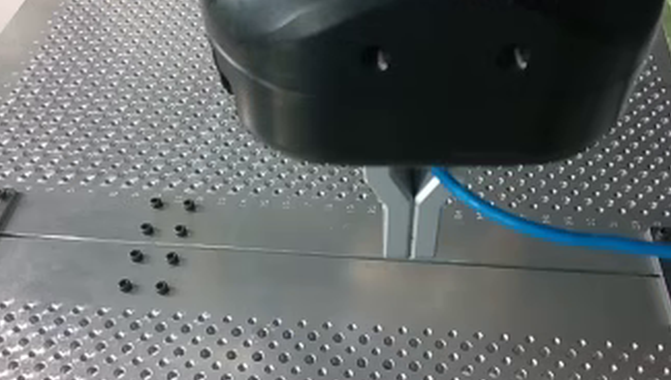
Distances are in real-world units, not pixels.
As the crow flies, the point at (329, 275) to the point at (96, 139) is 288 millimeters.
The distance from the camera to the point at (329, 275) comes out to 527 millimeters.
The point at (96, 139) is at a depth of 643 millimeters.
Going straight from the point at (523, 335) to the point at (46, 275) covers 392 millimeters.
